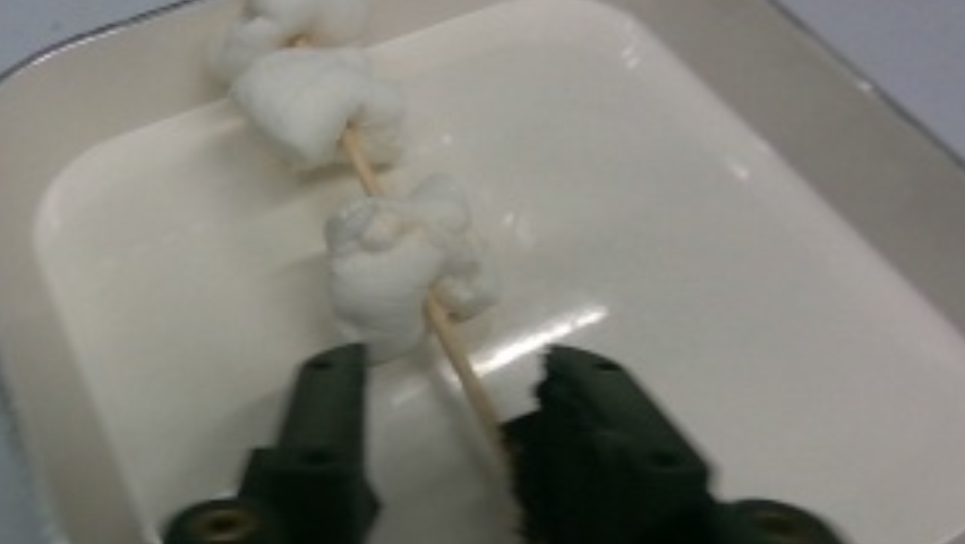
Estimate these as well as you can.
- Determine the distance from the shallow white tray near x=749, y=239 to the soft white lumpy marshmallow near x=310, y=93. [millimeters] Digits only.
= 83
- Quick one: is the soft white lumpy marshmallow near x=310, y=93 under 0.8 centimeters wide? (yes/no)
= no
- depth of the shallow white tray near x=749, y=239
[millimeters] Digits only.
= 136
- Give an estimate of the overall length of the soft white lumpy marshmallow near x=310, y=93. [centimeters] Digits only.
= 2.8
